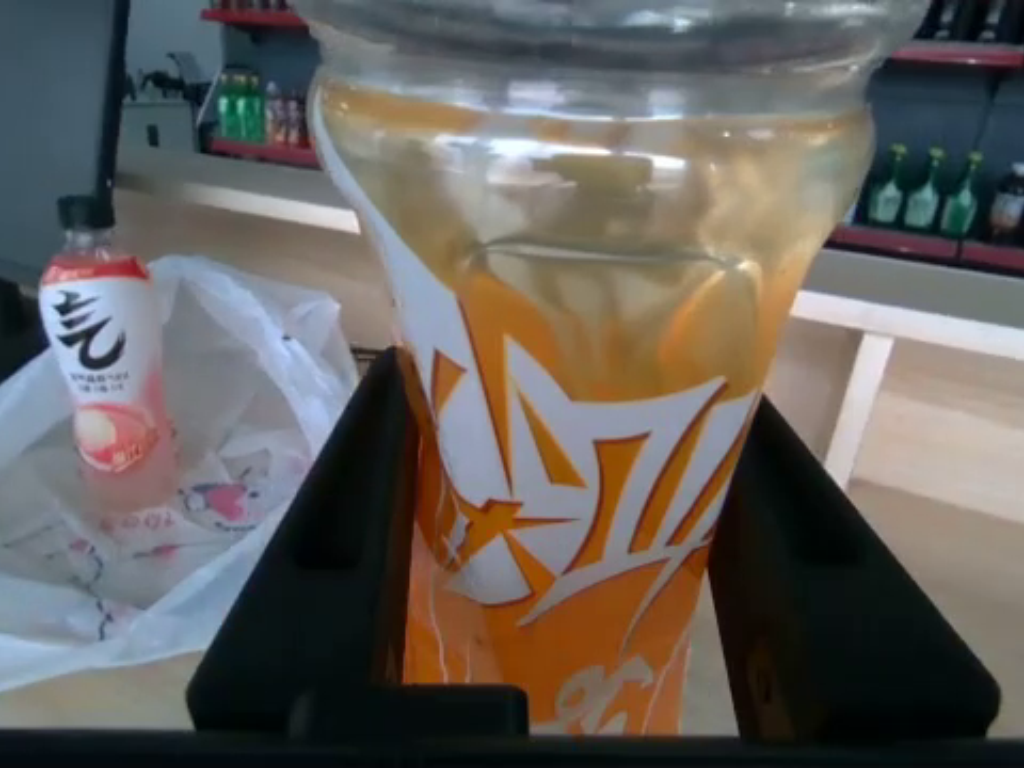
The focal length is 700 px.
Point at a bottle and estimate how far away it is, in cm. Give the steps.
Position in the image: (99, 301)
Opposite edges: (71, 197), (148, 506)
Size in pixels = sqrt((148 - 71)^2 + (506 - 197)^2) = 318 px
True size ≈ 20.5 cm
Distance = focal length * true size / size in pixels = 700 * 20.5 / 318 = 45.1 cm
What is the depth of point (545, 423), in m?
0.081
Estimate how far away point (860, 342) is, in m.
0.455
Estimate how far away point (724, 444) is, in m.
0.086
